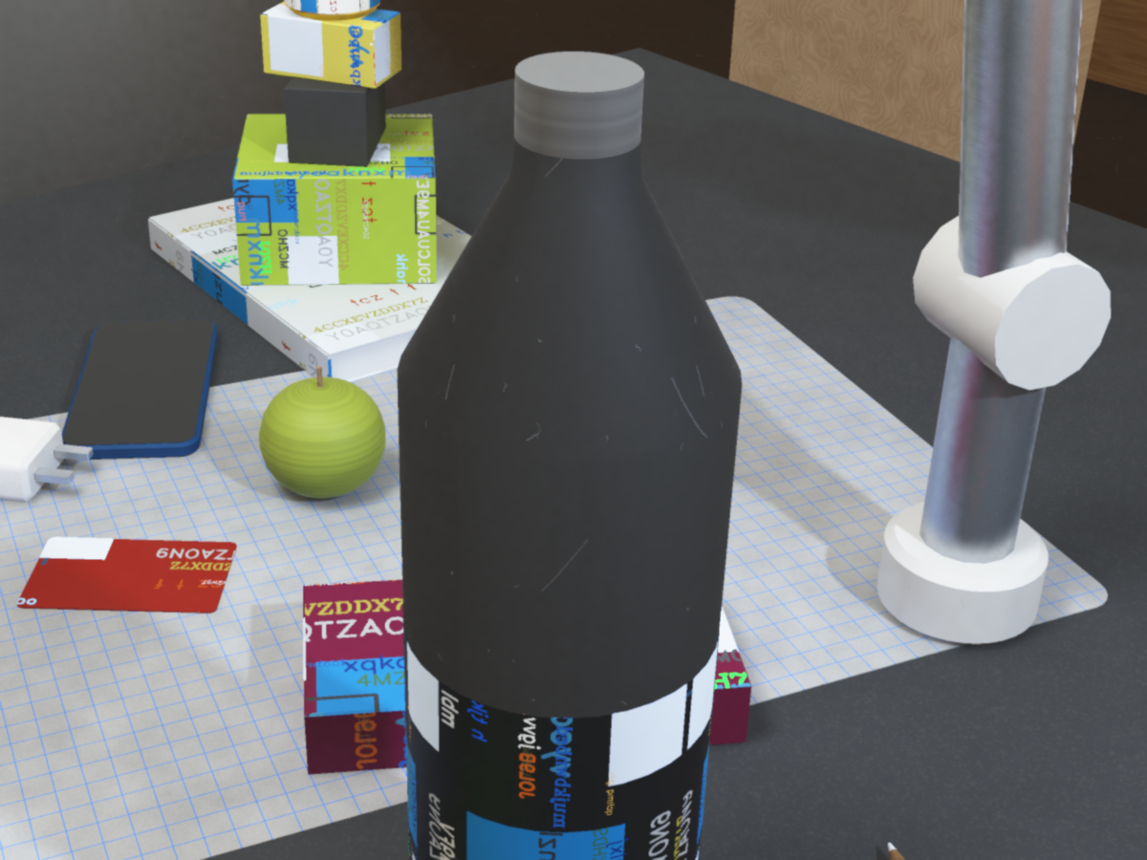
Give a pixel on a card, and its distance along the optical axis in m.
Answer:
[129,575], 0.738 m

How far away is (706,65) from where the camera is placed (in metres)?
3.885

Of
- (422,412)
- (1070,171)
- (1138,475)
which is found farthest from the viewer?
(1138,475)

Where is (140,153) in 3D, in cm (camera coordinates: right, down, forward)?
(-85.5, -54.6, 328.7)

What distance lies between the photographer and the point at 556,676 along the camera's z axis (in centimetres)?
42.0

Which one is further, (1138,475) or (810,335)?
(810,335)

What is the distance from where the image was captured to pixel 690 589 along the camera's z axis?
42.3 centimetres

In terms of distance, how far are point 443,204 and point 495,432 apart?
0.750 meters

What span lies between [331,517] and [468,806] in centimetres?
35.1

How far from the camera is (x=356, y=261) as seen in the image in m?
0.951

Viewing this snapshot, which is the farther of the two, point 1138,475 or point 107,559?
point 1138,475

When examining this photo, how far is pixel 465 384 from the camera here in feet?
1.296

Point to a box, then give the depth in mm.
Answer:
(332, 47), 917 mm

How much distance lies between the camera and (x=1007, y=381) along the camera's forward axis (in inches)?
25.50

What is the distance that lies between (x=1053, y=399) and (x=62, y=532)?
521mm

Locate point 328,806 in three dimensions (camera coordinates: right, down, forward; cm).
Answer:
(-9.1, 14.0, 61.6)

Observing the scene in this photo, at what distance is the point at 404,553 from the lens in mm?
439

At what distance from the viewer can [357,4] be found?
0.911 metres

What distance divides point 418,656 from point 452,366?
0.295ft
